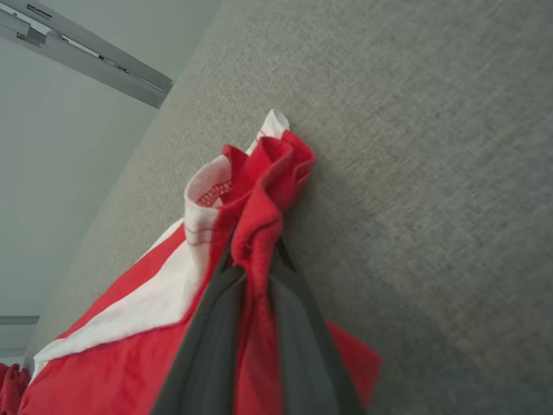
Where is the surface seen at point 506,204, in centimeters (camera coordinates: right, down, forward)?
(6.7, -0.1, 8.9)

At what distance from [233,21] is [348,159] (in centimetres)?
17.0

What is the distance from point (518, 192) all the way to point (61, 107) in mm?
674

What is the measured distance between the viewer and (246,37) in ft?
0.650

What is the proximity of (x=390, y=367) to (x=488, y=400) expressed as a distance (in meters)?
0.026

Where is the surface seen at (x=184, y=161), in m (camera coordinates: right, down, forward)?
(-0.069, -0.035, 0.210)

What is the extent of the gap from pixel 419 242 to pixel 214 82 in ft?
0.593

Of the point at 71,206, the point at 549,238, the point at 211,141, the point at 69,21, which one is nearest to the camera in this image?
the point at 549,238

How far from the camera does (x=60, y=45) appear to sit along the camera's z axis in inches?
17.37

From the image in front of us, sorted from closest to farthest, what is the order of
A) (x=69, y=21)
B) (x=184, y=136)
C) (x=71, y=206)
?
(x=184, y=136), (x=69, y=21), (x=71, y=206)

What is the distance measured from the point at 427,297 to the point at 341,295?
0.094ft

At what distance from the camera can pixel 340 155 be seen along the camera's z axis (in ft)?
0.412

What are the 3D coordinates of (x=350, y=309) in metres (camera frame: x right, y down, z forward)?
(0.027, 0.038, 0.108)

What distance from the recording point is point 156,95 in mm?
569

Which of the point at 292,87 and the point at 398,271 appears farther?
the point at 292,87

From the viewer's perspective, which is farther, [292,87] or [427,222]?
[292,87]

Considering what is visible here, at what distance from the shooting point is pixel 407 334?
96 mm

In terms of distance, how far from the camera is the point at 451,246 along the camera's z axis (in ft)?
0.310

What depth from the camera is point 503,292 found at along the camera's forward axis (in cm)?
8.4

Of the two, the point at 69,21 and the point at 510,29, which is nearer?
the point at 510,29

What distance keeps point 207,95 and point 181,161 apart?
0.177 feet

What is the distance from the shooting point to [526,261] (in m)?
0.083

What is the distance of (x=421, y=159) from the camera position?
0.106 metres
